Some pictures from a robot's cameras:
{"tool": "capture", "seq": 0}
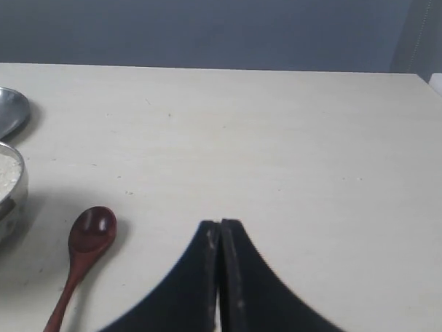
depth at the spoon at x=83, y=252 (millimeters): 311
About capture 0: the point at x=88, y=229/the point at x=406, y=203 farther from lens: point at x=406, y=203
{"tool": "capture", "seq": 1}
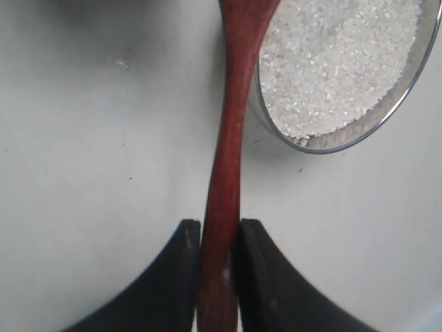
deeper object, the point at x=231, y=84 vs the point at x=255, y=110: point at x=255, y=110
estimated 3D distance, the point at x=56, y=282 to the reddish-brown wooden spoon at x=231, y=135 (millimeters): 198
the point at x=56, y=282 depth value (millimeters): 244
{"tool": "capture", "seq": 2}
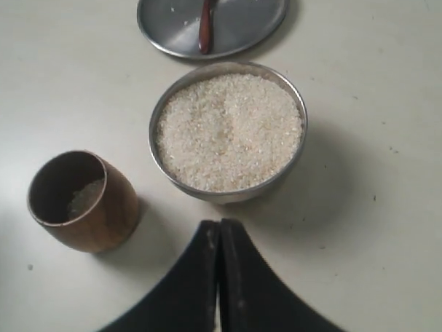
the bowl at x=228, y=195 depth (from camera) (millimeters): 274
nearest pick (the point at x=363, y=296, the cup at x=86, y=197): point at x=363, y=296
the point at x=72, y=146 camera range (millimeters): 403
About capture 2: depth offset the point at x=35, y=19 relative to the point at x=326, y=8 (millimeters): 82
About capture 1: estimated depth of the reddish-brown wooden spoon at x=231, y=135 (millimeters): 106
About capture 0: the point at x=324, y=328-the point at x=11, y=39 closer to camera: point at x=324, y=328
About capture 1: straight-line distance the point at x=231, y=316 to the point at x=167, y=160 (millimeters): 149
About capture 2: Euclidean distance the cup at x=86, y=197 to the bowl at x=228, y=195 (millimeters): 142
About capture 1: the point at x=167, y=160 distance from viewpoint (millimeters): 244
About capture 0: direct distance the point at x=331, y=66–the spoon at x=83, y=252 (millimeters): 778
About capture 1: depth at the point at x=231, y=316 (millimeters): 109
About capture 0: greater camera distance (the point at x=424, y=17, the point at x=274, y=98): point at x=424, y=17
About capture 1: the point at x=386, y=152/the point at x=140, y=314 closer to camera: point at x=140, y=314
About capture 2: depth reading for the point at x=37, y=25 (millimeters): 515
